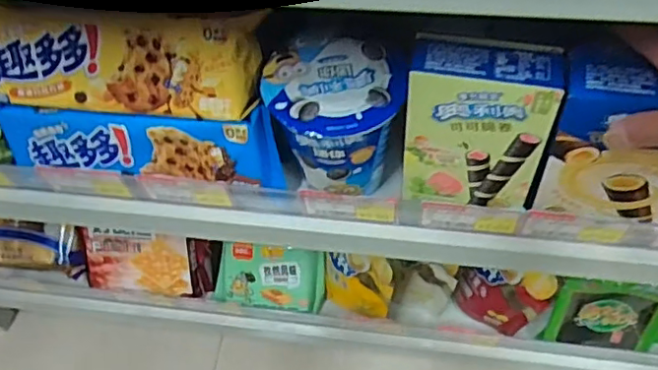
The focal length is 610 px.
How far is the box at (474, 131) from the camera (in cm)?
39.8
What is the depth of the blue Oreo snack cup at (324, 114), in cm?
44.3
